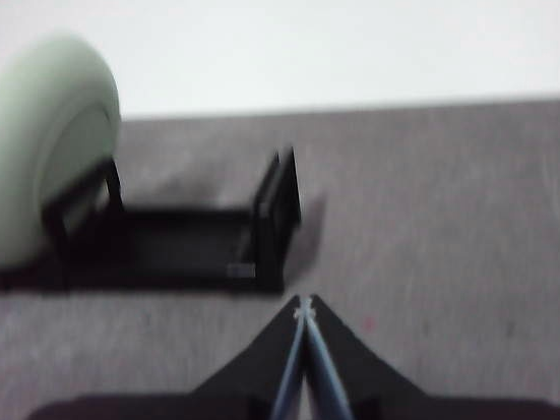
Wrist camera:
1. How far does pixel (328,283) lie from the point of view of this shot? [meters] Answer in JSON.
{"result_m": 0.36}
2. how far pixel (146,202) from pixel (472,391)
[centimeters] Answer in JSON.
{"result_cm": 39}
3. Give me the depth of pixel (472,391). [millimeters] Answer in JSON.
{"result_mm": 254}
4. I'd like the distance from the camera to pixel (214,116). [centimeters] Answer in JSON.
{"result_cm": 79}
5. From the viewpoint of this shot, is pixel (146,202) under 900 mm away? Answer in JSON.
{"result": true}
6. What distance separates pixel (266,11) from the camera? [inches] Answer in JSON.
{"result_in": 29}
